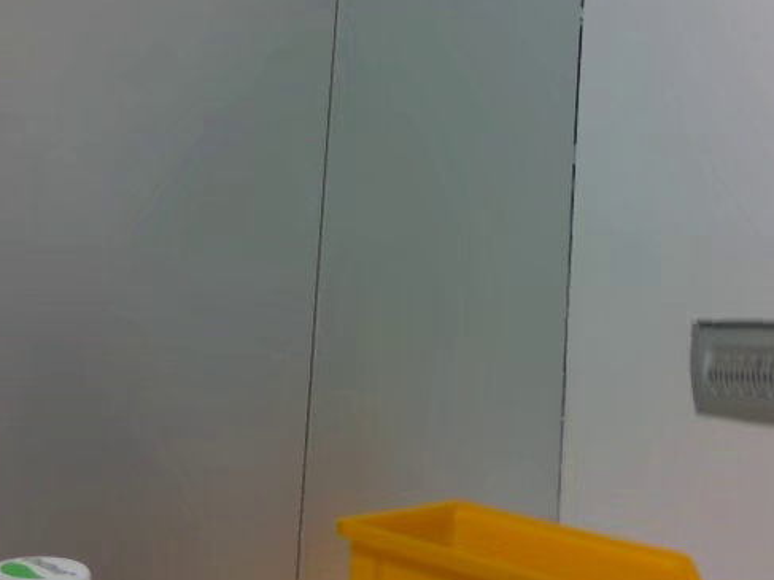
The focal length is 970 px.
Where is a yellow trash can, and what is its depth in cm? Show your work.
Pixel: (512, 549)
Opposite edges: (348, 545), (649, 545)
Size in the image = 649 - 348 = 301 px
Actual size ≈ 19.7 cm
Depth = focal length * actual size / size in the image = 970 * 19.7 / 301 = 63.5 cm
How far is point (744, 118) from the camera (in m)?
0.932
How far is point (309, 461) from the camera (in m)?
0.708
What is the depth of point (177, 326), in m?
0.614
